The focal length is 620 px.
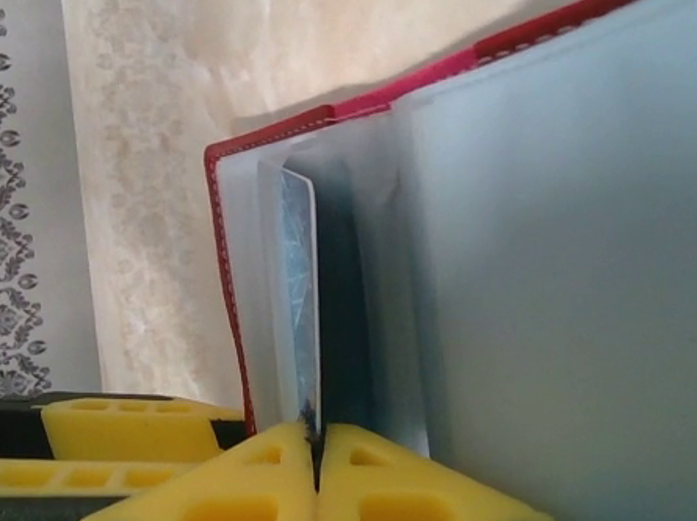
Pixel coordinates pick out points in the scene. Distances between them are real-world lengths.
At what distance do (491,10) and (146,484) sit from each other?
0.10 meters

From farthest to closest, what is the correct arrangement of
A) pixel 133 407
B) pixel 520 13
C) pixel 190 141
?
pixel 190 141
pixel 133 407
pixel 520 13

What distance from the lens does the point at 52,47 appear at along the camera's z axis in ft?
1.55

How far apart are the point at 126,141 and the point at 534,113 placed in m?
0.26

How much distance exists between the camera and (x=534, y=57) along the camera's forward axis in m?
0.07

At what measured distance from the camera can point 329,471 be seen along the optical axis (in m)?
0.08

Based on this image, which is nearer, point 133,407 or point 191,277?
point 133,407

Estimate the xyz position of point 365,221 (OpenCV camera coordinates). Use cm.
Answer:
(0.3, -0.6, 9.4)

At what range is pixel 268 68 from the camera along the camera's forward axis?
14.2 centimetres

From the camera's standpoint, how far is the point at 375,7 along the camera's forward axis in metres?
0.10

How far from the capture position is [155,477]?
0.12m

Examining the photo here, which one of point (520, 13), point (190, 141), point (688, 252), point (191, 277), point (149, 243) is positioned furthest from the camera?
point (149, 243)

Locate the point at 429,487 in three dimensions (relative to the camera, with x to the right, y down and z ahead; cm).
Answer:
(0.9, 2.6, 7.3)

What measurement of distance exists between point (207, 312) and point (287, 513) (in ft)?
0.50

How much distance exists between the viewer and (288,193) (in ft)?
0.33

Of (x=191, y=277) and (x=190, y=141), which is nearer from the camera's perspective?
(x=190, y=141)

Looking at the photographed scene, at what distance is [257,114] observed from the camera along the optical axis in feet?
0.50

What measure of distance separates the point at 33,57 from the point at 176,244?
1.095 feet

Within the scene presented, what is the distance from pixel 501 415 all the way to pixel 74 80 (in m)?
0.41

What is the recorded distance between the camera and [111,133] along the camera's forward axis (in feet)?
1.03

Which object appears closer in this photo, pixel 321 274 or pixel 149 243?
pixel 321 274

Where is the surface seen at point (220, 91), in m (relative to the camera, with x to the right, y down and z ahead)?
(-0.037, -0.048, 0.172)
